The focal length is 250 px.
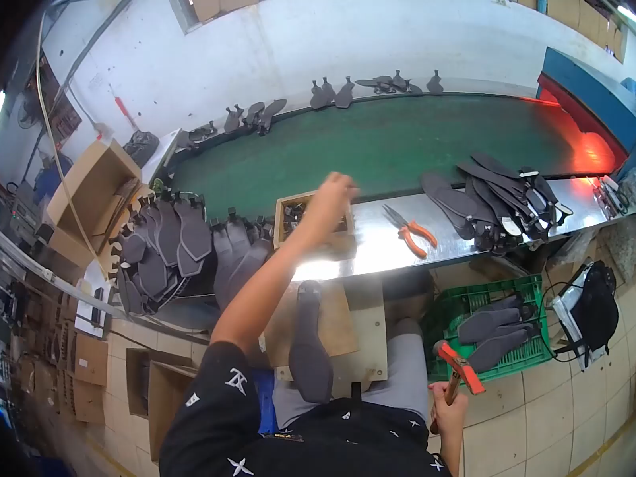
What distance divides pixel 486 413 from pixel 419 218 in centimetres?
115.2

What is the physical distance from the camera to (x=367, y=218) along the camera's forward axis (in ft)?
1.977

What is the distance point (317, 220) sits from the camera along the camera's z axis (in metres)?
0.426

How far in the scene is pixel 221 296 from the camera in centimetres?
52.3

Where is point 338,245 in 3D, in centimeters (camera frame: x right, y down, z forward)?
(4.5, 1.5, 53.6)

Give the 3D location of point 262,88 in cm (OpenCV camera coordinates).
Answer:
(-43.2, -110.9, 153.9)

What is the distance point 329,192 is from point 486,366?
65.7cm

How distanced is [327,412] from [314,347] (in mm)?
168

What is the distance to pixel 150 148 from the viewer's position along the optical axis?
106.8cm

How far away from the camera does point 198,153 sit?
104.3 cm

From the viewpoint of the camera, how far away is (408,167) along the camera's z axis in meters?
0.655

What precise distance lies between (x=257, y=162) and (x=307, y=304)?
59.9cm

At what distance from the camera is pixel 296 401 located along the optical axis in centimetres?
52.9

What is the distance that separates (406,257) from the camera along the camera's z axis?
20.49 inches

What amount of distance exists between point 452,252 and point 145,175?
1.373m

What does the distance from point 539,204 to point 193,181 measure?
128.2cm

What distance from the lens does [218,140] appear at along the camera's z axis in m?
1.017

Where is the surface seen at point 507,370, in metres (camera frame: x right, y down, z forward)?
(0.554, 0.393, 0.481)
